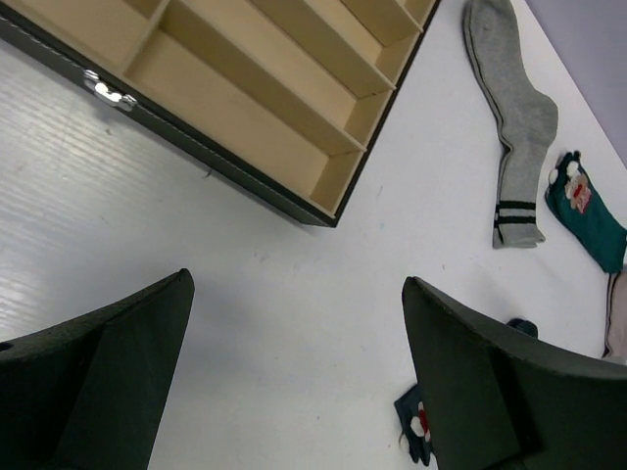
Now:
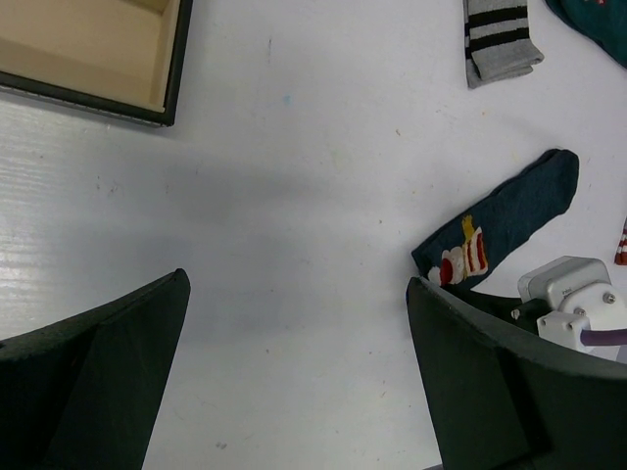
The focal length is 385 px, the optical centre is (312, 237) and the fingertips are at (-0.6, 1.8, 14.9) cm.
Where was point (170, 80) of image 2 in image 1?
[343, 201]
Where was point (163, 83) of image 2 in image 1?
[338, 201]
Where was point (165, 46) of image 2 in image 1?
[342, 179]
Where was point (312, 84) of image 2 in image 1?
[398, 220]
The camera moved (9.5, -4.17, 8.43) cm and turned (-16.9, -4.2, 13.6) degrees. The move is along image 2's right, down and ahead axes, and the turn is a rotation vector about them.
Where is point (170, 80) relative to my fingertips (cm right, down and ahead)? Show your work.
Match in image 1: (343, 201)
Lens distortion: small
Corrected for the turn = (343, 201) rotated by (16.9, 4.2, -13.6) degrees = (351, 69)
Disparity in x = 351 − 170 = 181 px
Pixels from centre = 351 − 312 = 39 px
Depth = (focal length × move right − pixels from centre × move ahead) ÷ disparity = (385 × 9.5 − 39 × 8.43) ÷ 181 = (3657.5 − 328.77) ÷ 181 = 3328.73 ÷ 181 = 18.4 cm
Right of the camera = (x − centre x) × depth ÷ focal length = (170 − 312) × 18.4 ÷ 385 = -6.8 cm
Down from the camera = (y − centre y) × depth ÷ focal length = (80 − 237) × 18.4 ÷ 385 = -7.5 cm
Offset = (right, down, depth) − fingertips = (-6.8, -7.5, 18.4) − (-0.6, 1.8, 14.9) = (-6.2, -9.3, 3.5) cm
If I closed now, would that point be between the fingertips? no
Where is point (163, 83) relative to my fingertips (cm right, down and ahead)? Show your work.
Match in image 1: (338, 201)
Lens distortion: small
Corrected for the turn = (338, 201) rotated by (16.9, 4.2, -13.6) degrees = (345, 71)
Disparity in x = 345 − 163 = 182 px
Pixels from centre = 345 − 312 = 33 px
Depth = (focal length × move right − pixels from centre × move ahead) ÷ disparity = (385 × 9.5 − 33 × 8.43) ÷ 182 = (3657.5 − 278.19) ÷ 182 = 3379.31 ÷ 182 = 18.6 cm
Right of the camera = (x − centre x) × depth ÷ focal length = (163 − 312) × 18.6 ÷ 385 = -7.2 cm
Down from the camera = (y − centre y) × depth ÷ focal length = (83 − 237) × 18.6 ÷ 385 = -7.4 cm
Offset = (right, down, depth) − fingertips = (-7.2, -7.4, 18.6) − (-0.6, 1.8, 14.9) = (-6.6, -9.2, 3.7) cm
If I closed now, would that point be between the fingertips? no
